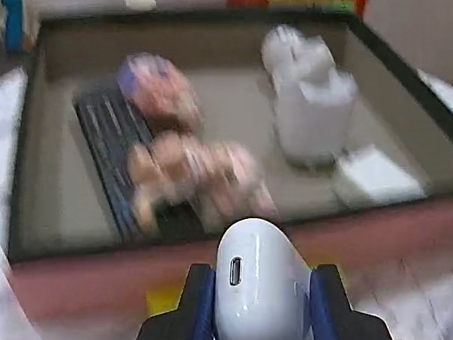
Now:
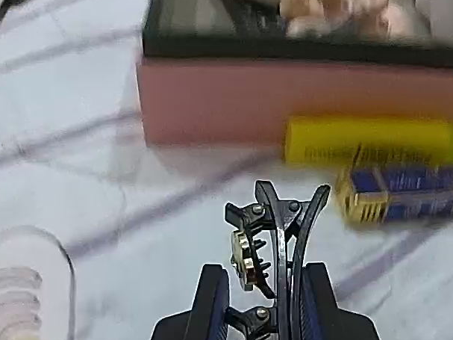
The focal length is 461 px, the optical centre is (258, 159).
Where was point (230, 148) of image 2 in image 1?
[100, 316]
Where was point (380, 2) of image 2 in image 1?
[223, 162]
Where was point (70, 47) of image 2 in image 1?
out of view
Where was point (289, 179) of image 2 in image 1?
out of view
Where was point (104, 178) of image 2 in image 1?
out of view
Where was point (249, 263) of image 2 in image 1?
out of view
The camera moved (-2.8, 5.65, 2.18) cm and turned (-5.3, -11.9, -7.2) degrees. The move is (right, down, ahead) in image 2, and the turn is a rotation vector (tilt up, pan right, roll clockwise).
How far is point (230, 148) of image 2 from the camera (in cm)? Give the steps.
In image 1: (100, 316)
Lens distortion: too large to triangulate
Estimated depth ~ 20.7 cm
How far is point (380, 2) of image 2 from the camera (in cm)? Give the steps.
In image 1: (223, 162)
Lens distortion: too large to triangulate
Estimated depth ~ 21.2 cm
